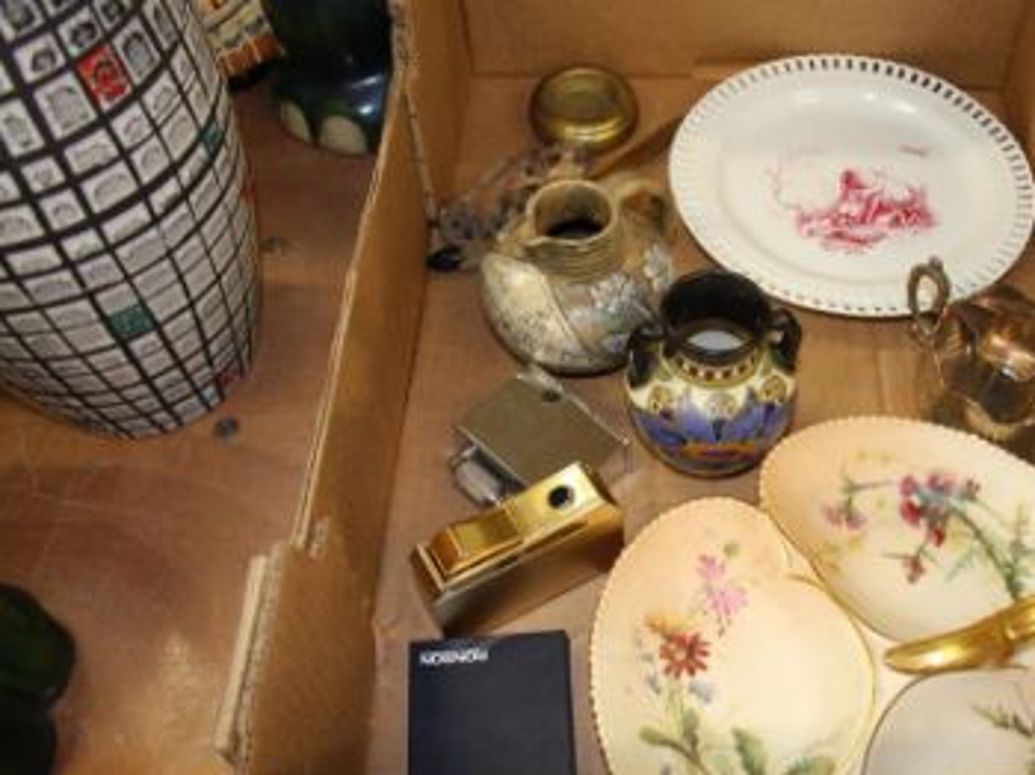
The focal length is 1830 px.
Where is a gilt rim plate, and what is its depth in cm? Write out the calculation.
Pixel: (850, 181)
Edges: (669, 158), (1033, 205)
Size in pixels = sqrt((1033 - 669)^2 + (205 - 158)^2) = 367 px
Real size: about 19.7 cm
Distance = focal length * real size / size in pixels = 1830 * 19.7 / 367 = 98.2 cm
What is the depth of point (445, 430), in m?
0.896
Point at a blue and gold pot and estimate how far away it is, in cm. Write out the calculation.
Pixel: (714, 374)
Edges: (696, 474), (728, 273)
Size in pixels = sqrt((728 - 696)^2 + (474 - 273)^2) = 204 px
Real size: about 9.3 cm
Distance = focal length * real size / size in pixels = 1830 * 9.3 / 204 = 83.4 cm
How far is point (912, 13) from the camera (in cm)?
101.2
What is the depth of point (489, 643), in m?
0.819
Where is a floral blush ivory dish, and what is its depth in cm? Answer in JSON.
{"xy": [829, 613], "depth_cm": 83.6}
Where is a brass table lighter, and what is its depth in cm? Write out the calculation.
Pixel: (521, 551)
Edges: (430, 596), (613, 504)
Size in pixels = sqrt((613 - 430)^2 + (596 - 504)^2) = 205 px
Real size: about 9.1 cm
Distance = focal length * real size / size in pixels = 1830 * 9.1 / 205 = 81.2 cm
